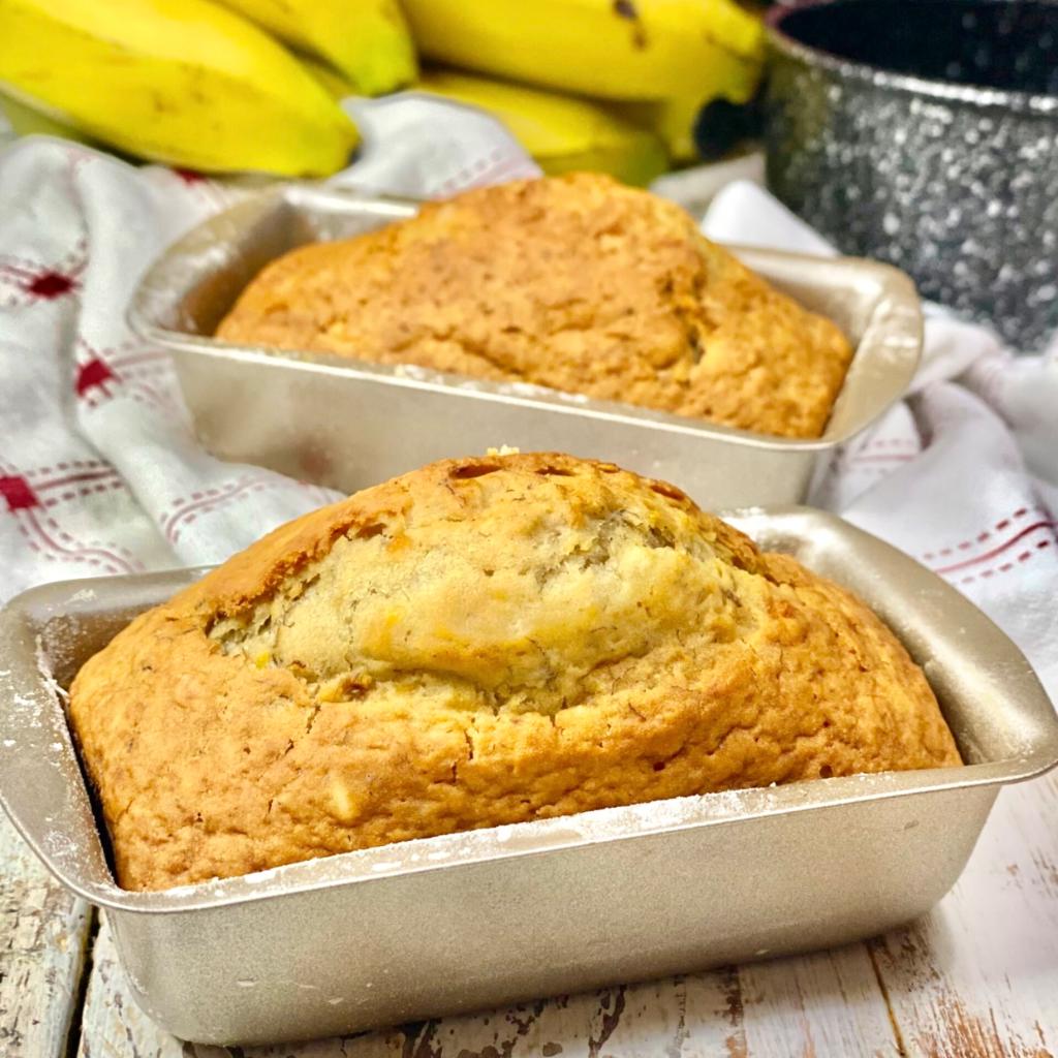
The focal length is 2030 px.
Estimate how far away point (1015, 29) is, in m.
0.54
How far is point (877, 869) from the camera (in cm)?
31.3
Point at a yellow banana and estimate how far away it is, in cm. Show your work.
Location: (559, 126)
Edge pixels: (424, 73), (664, 168)
Size in the image = sqrt((664 - 424)^2 + (168 - 73)^2) = 258 px
True size ≈ 7.1 cm
Depth = focal length * true size / size in the image = 2030 * 7.1 / 258 = 55.9 cm
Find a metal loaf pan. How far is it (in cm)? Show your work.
Location: (478, 412)
Edge pixels: (129, 322), (891, 402)
Size in the image = sqrt((891 - 129)^2 + (402 - 322)^2) = 766 px
True size ≈ 15.8 cm
Depth = focal length * true size / size in the image = 2030 * 15.8 / 766 = 41.9 cm
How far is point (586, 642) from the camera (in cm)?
31.5
